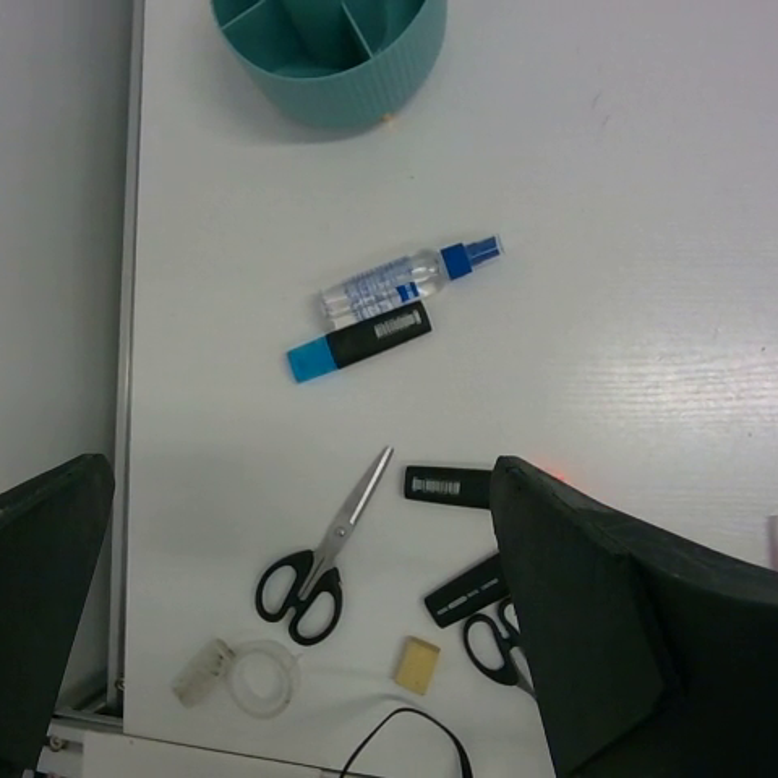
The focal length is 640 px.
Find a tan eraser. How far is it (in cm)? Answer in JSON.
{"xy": [417, 658], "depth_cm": 43.5}
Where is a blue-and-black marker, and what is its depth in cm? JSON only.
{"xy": [359, 342], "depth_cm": 44.9}
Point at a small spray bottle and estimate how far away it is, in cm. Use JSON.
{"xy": [407, 284], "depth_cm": 42.9}
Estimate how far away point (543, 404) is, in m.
0.429
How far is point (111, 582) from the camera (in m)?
0.533
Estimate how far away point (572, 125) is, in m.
0.431
